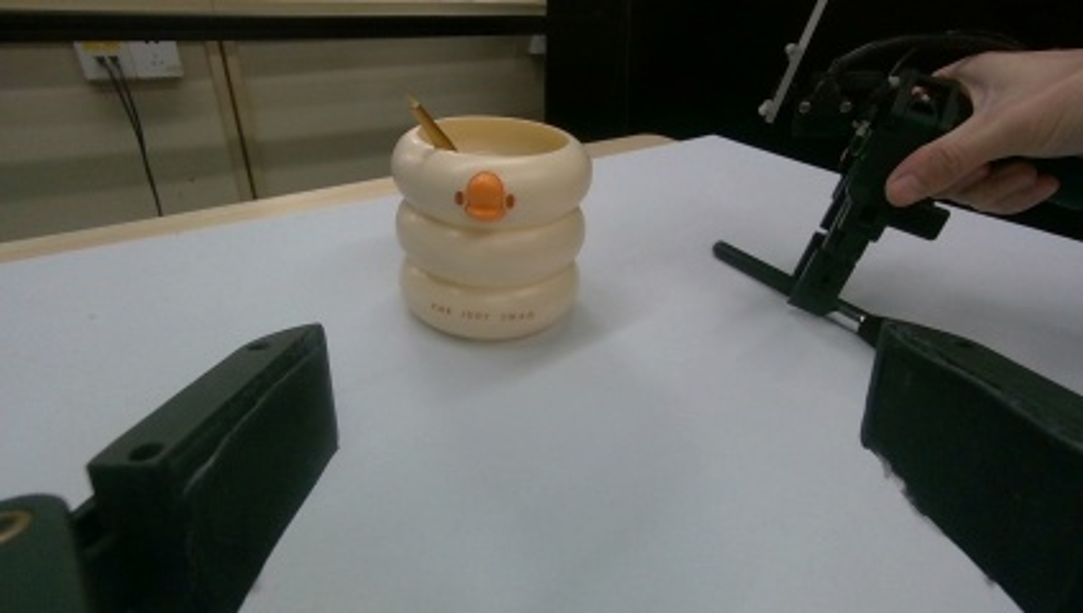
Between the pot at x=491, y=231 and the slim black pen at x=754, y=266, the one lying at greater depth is the slim black pen.
